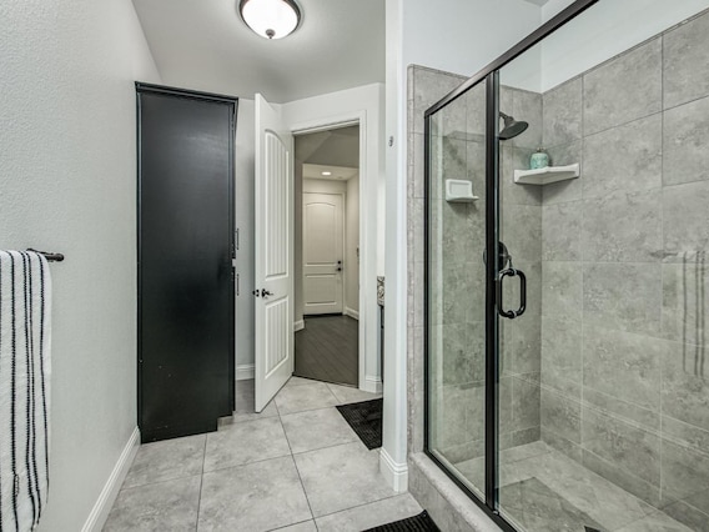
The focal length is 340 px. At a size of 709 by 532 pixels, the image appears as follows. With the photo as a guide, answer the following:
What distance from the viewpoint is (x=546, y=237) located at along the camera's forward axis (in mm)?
1900

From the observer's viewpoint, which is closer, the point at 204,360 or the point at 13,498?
the point at 13,498

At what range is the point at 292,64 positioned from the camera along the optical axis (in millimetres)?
2573

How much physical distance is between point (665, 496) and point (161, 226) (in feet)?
9.21

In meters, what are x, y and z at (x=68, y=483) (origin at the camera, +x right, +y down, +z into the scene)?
(-1.00, 0.76, 1.16)

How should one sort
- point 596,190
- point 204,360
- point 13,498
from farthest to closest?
point 204,360
point 596,190
point 13,498

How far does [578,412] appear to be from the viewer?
5.96 ft

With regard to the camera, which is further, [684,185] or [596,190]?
[596,190]

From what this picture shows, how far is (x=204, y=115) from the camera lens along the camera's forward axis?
2080 mm

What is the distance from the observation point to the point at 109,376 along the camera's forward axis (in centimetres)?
157

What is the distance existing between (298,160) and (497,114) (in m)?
3.64

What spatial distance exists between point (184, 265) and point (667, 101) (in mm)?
2526

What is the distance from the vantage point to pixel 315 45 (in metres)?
2.35

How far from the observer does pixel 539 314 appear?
1.93m

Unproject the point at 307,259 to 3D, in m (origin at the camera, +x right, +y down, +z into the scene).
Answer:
(-0.90, -0.13, 6.41)

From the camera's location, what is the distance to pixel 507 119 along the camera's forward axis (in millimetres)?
1553

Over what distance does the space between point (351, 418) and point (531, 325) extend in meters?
1.34

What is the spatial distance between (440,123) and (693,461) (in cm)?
179

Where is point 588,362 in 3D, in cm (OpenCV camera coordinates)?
(121, 50, 179)

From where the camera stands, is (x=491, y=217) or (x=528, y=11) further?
(x=528, y=11)

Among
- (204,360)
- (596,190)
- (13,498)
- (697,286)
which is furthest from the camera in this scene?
(204,360)

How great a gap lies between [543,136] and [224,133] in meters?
1.87

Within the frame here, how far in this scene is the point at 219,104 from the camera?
211 cm
